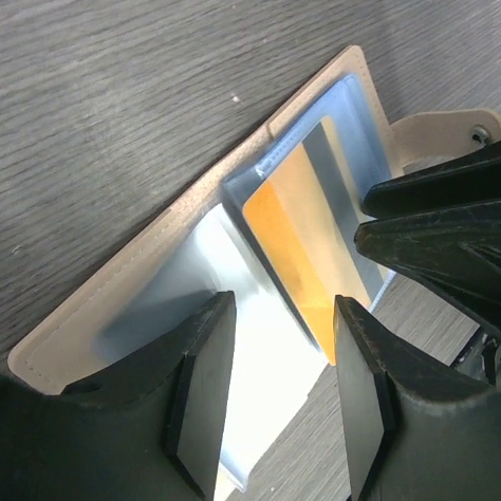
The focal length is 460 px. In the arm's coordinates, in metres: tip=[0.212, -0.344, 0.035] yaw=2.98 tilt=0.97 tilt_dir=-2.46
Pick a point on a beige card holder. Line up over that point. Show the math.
Beige card holder: at (52, 358)
Where the gripper would land: (250, 294)
Error right in the picture ~ -0.064 m
Error up in the picture ~ -0.005 m
Picture right, in the arm's axes = (cos(yaw), sin(yaw)) = (cos(2.98), sin(2.98)) = (-0.987, 0.161)
Picture up, in the arm's axes = (-sin(yaw), cos(yaw)) = (-0.161, -0.987)
Move = error right * picture right + error up * picture up = -0.064 * (-0.987, 0.161) + (-0.005) * (-0.161, -0.987) = (0.064, -0.005) m
Target = tip + move = (0.212, -0.344) + (0.064, -0.005) = (0.276, -0.349) m
Length of the move = sqrt(0.064**2 + (-0.005)**2) = 0.064 m
Lined up before the move (within 0.02 m)? 0.064 >= 0.02, so no
